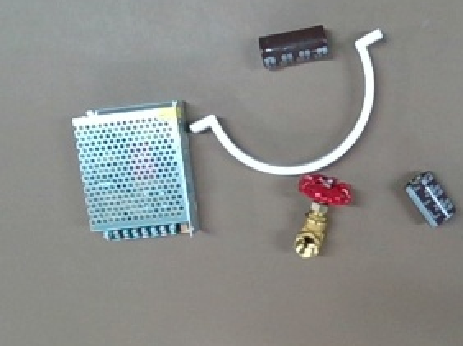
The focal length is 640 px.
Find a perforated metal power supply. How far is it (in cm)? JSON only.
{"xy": [137, 174], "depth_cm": 60.4}
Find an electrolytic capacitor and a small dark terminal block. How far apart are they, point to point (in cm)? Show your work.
Electrolytic capacitor: pixel (296, 46), depth: about 58.2 cm
Small dark terminal block: pixel (427, 195), depth: about 60.1 cm
Offset in the image plane: about 18.4 cm
Depth offset = 60.1 - 58.2 = 1.9 cm
Straight-line distance = sqrt(offset in the image plane^2 + depth offset^2) = sqrt(18.4^2 + 1.9^2) = 18.5 cm
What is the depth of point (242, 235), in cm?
64.1
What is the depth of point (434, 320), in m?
0.643
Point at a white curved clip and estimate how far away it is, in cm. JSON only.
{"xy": [366, 100], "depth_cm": 59.6}
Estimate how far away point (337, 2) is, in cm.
60.0
